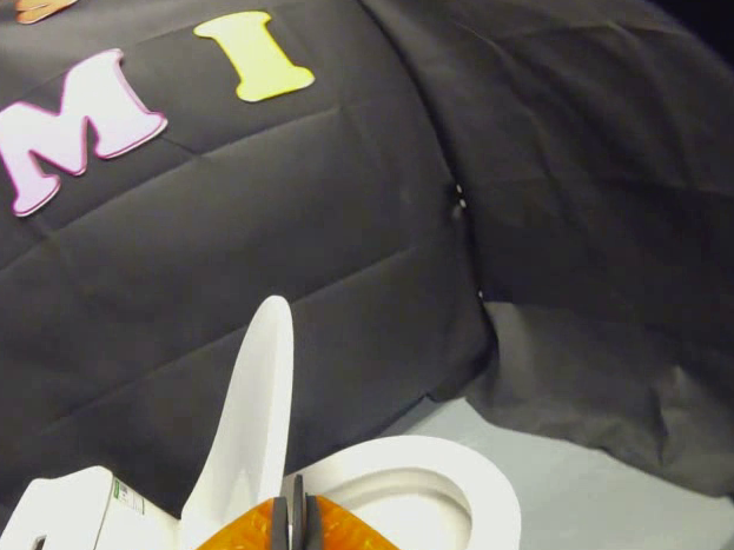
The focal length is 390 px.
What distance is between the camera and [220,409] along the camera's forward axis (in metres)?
0.66

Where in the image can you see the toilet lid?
(253, 415)

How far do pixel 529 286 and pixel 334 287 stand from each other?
1.492 ft

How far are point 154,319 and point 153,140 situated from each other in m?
0.37

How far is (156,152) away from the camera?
57.3cm

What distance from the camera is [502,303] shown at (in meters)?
0.93

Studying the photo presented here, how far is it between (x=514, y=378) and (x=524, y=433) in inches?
7.81

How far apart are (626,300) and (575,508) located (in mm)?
453

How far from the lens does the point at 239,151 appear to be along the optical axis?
63.0cm

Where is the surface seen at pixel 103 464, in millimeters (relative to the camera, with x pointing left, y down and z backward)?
(548, 439, -573)

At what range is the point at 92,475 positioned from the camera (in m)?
0.33

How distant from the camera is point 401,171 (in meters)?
0.77

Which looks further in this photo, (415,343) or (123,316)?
(415,343)

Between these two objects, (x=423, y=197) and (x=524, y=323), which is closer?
(x=423, y=197)

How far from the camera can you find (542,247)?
772 mm

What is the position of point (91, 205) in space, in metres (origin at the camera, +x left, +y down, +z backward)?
(0.459, -0.166, -0.538)

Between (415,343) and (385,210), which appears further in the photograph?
(415,343)

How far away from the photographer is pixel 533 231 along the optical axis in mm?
773
